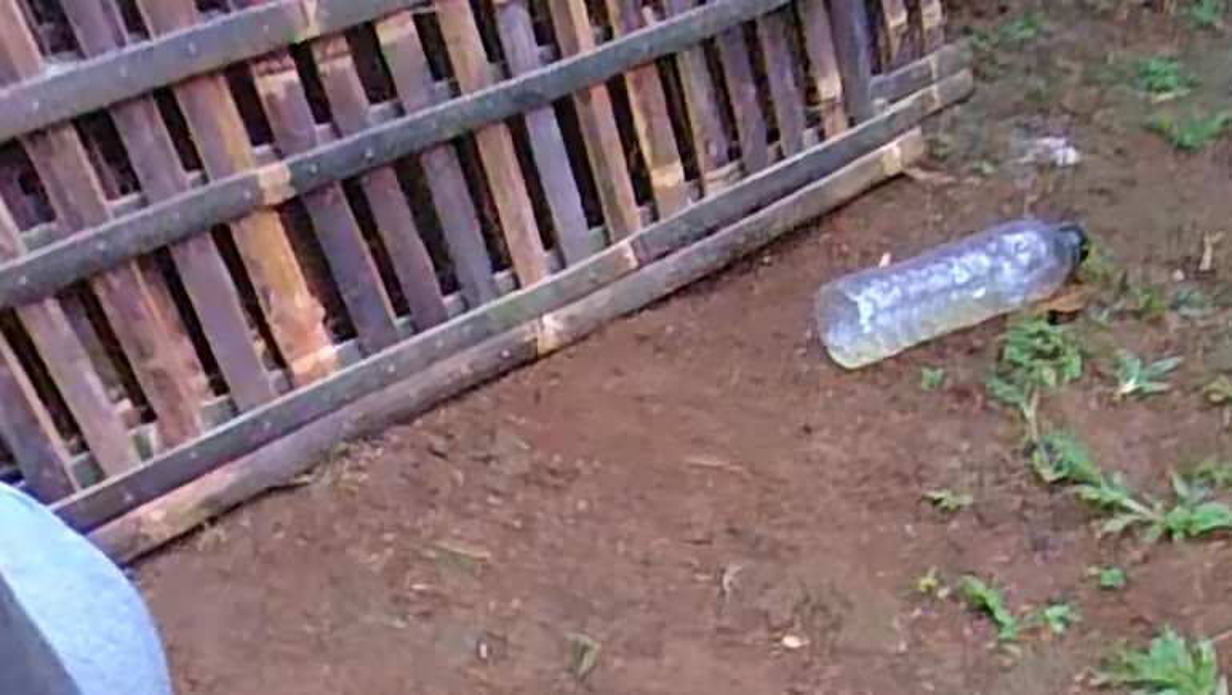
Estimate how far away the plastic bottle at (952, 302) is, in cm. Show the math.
Edges: (817, 334), (1086, 235)
Real size ≈ 21.7 cm
Apparent size = √((1086 − 817)² + (334 − 235)²) = 287 px
Focal length ≈ 1100 px
Distance = focal length × real size / apparent size = 1100 × 21.7 / 287 = 83.2 cm
